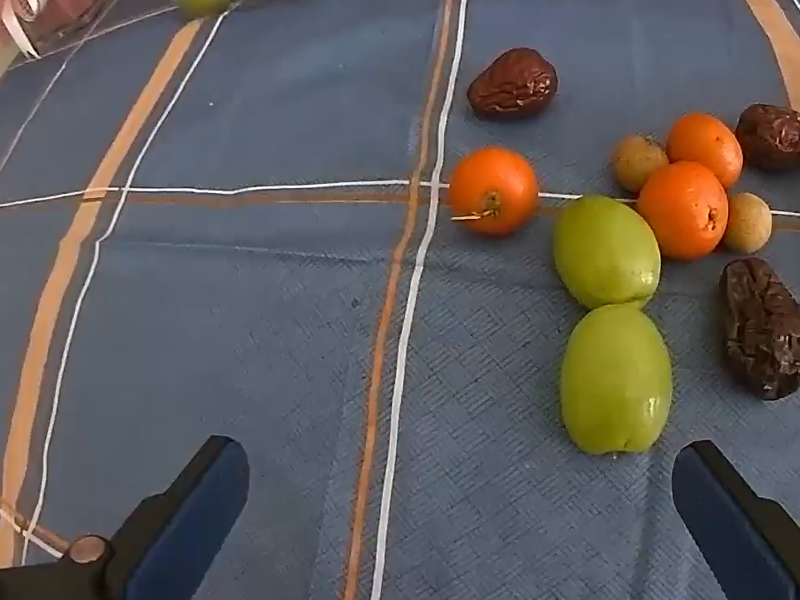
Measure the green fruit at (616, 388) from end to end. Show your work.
Actual size ~ 4.8 cm
Opposite edges: (616, 304), (616, 452)
Size in pixels = 452 - 304 = 148 px
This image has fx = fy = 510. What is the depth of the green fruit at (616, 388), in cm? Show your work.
Depth = focal length * actual size / size in pixels = 510 * 4.8 / 148 = 16.5 cm
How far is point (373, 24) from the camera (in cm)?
29.4
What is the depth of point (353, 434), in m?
0.188
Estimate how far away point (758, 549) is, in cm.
6.2
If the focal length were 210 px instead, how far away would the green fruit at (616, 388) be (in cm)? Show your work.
Depth = focal length * actual size / size in pixels = 210 * 4.8 / 148 = 6.8 cm
